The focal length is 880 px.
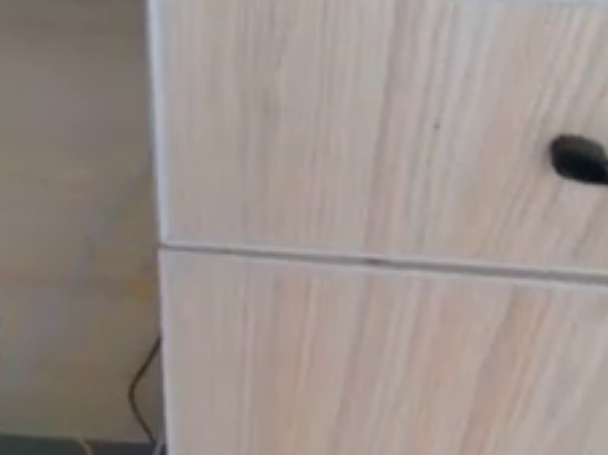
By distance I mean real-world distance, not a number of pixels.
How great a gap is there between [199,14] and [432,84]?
0.09 metres

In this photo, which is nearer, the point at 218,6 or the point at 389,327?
the point at 218,6

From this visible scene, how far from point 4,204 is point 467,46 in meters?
0.80

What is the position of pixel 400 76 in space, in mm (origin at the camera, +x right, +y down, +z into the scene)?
(36, -57, 347)

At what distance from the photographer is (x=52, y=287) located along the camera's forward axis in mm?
1106

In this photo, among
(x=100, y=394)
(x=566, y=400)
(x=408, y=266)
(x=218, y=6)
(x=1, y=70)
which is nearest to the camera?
(x=218, y=6)

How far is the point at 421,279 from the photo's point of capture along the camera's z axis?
1.399 ft

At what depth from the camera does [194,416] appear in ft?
1.67

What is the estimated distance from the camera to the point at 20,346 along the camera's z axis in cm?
117.4

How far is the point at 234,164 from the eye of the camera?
376mm

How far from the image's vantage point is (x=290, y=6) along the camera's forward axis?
0.33 meters

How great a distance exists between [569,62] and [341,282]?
0.480 feet

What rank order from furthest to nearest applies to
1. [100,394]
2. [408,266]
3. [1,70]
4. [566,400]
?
[100,394] > [1,70] > [566,400] > [408,266]

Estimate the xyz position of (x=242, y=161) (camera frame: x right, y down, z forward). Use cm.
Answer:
(-2.7, -2.7, 37.5)

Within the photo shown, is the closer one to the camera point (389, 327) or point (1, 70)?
point (389, 327)

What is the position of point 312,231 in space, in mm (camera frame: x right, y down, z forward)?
(3, 2, 403)

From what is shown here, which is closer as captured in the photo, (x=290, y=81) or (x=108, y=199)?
(x=290, y=81)

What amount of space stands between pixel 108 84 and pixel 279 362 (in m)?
0.54

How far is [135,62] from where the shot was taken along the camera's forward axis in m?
0.91

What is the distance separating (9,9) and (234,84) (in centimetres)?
61.3

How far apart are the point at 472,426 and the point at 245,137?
249mm

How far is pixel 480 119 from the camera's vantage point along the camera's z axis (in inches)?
14.24

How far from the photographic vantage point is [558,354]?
46.8 centimetres
